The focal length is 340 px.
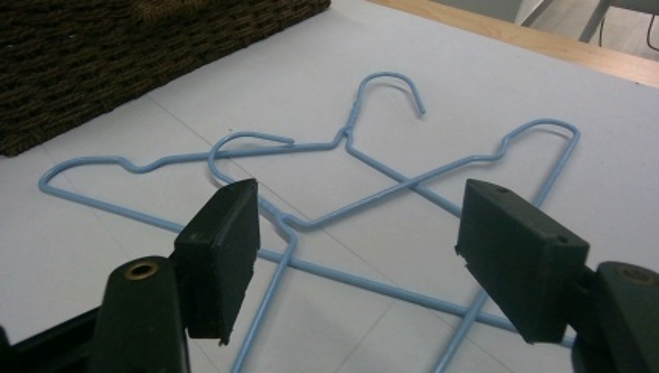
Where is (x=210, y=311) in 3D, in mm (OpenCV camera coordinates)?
(-25, 27, 71)

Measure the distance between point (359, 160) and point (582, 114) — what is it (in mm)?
192

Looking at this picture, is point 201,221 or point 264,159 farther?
point 264,159

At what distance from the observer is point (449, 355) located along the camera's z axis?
0.533 feet

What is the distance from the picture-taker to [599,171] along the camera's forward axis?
23.6cm

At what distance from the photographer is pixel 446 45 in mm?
356

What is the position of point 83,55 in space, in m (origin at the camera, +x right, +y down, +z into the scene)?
(-0.193, -0.103, 0.263)

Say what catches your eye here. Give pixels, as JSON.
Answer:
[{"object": "crossed hangers", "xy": [383, 170]}]

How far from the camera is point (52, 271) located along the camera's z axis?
0.652 ft

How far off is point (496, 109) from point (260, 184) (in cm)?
20.5

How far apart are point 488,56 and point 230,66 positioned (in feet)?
0.854

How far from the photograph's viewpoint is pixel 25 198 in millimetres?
236

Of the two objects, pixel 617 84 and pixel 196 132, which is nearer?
pixel 196 132

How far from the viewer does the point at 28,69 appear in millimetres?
245

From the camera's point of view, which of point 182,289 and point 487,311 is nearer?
point 182,289

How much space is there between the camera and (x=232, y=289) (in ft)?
0.253

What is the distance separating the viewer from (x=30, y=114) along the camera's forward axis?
25.7cm

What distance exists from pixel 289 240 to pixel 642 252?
20.6 centimetres
